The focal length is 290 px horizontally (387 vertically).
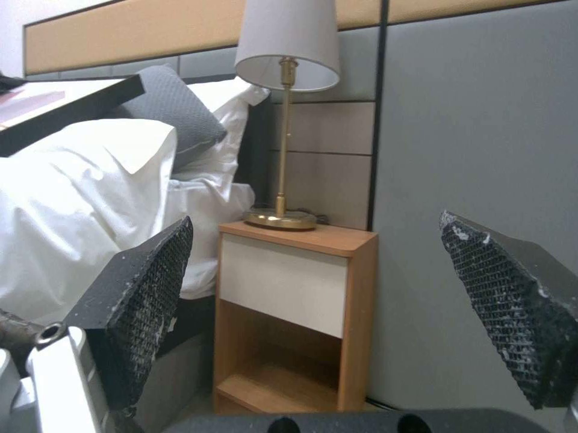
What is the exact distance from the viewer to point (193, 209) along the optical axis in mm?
793

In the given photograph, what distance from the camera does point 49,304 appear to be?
17.95 inches

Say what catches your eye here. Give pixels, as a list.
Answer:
- lamp (287, 109)
- wooden nightstand (295, 313)

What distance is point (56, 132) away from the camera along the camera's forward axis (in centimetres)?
55.2
